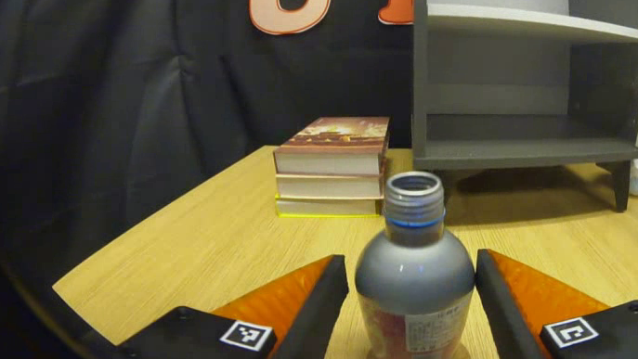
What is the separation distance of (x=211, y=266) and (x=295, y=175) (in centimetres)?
21.2

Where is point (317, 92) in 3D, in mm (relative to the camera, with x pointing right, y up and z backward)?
(-12, 282, -829)

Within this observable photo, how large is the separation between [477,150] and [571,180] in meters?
0.319

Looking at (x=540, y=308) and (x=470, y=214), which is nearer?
(x=540, y=308)

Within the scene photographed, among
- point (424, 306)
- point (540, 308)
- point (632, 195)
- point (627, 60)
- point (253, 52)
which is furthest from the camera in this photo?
point (253, 52)

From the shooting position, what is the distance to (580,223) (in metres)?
0.330

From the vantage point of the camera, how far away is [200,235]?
46.2 cm

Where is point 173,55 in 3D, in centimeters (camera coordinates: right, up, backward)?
(-52.3, 42.0, -83.5)

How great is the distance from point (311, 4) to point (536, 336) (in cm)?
90.5

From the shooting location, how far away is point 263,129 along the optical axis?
962 mm

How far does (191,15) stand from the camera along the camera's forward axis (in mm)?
805

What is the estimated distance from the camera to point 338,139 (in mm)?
510

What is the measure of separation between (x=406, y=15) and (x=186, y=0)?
75.0 centimetres

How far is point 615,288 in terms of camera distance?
196 millimetres

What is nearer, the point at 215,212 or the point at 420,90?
the point at 420,90

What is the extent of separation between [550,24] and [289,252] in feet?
1.611

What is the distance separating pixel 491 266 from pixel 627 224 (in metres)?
0.424

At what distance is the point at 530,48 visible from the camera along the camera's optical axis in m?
0.446

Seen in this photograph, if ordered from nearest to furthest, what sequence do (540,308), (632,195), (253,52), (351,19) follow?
1. (540,308)
2. (632,195)
3. (351,19)
4. (253,52)

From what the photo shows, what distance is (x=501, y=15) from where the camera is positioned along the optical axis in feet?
0.793

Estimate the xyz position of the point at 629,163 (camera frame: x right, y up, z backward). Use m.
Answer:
(0.458, -0.003, -0.267)

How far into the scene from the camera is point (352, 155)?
1.472 feet

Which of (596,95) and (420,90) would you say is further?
(596,95)
